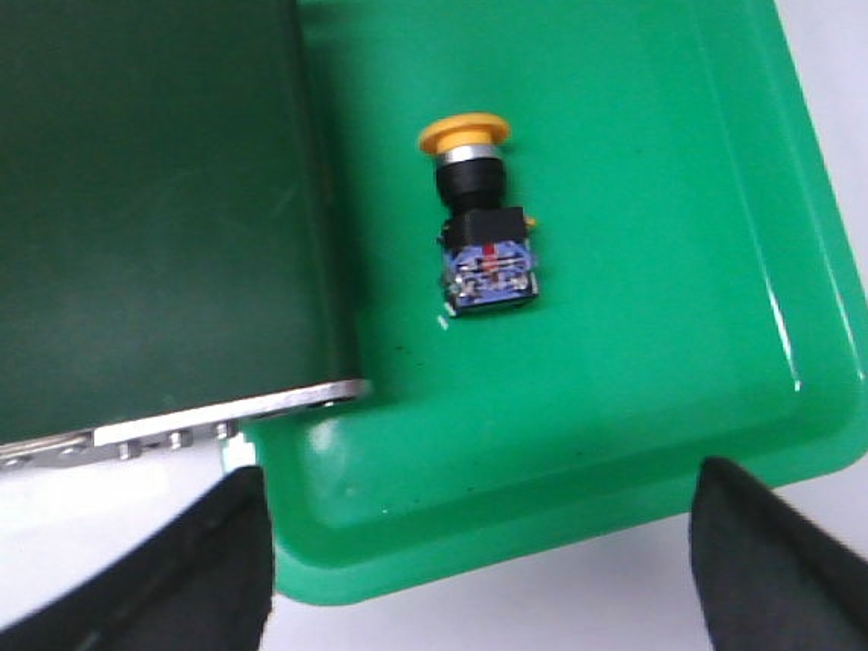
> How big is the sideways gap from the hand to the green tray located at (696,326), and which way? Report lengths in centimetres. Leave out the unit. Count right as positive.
+9.1
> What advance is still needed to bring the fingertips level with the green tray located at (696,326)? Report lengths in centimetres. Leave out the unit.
21.3
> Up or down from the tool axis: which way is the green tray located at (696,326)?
down
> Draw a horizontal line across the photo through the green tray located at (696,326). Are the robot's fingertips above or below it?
below
